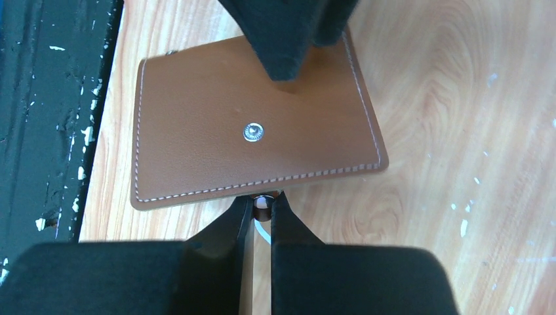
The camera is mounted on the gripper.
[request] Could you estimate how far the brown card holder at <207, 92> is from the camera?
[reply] The camera is 12.5 cm from the brown card holder at <207, 92>.
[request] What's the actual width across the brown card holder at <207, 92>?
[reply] Roughly 10.1 cm.
